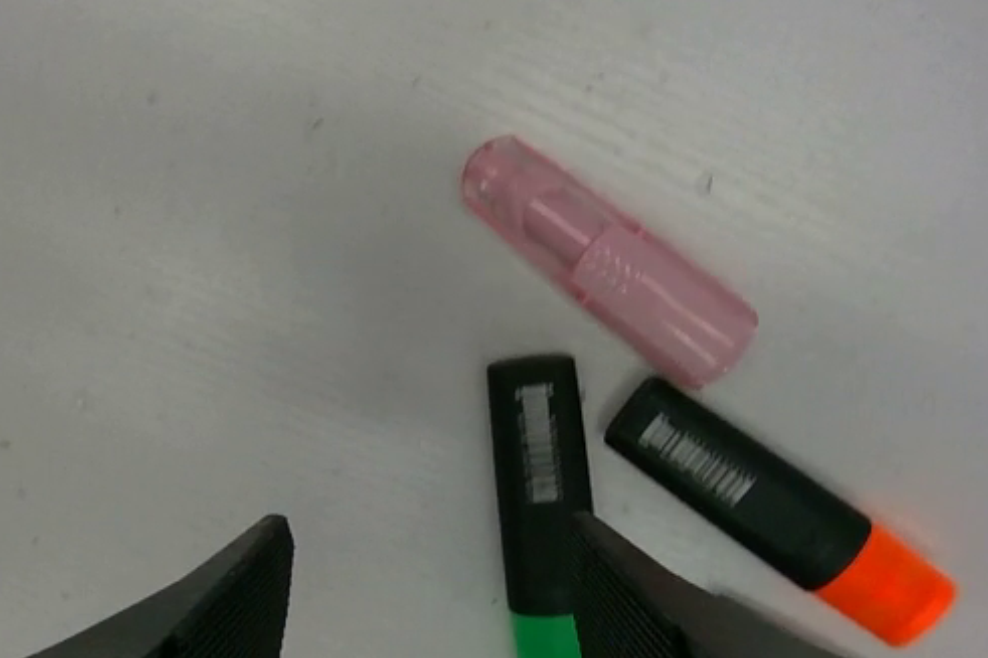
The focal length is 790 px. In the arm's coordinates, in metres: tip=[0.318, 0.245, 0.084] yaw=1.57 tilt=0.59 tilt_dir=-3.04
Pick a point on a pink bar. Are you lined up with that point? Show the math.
Pink bar: at (659, 302)
Where the gripper would land: (451, 401)
Gap right in the picture ≈ 0.054 m
Gap up in the picture ≈ 0.030 m
Picture right, in the arm's axes = (cos(yaw), sin(yaw)) = (cos(1.57), sin(1.57)) = (0.001, 1.000)
Picture up, in the arm's axes = (-sin(yaw), cos(yaw)) = (-1.000, 0.001)
Move = gap right × picture right + gap up × picture up = 0.054 × (0.001, 1.000) + 0.030 × (-1.000, 0.001) = (-0.030, 0.054) m
Target = tip + move = (0.318, 0.245) + (-0.030, 0.054) = (0.288, 0.299) m
Distance to move = √((-0.030)² + 0.054²) = 0.062 m
Lined up (within 0.02 m)? 0.062 ≥ 0.02, so no
